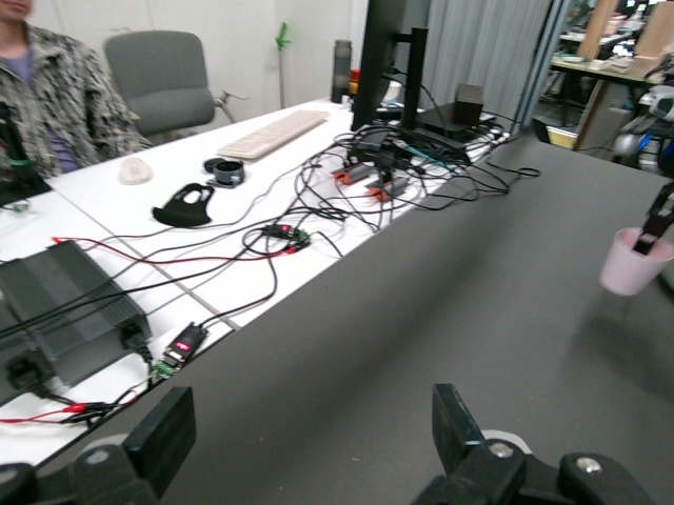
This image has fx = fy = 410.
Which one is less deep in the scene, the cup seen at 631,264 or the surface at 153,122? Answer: the cup seen at 631,264
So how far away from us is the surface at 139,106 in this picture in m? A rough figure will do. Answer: 1.78 m
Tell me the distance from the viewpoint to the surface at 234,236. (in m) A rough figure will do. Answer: 0.80 m
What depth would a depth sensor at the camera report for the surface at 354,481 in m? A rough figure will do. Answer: 0.44 m
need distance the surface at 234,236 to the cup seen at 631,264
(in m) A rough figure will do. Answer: 0.66 m
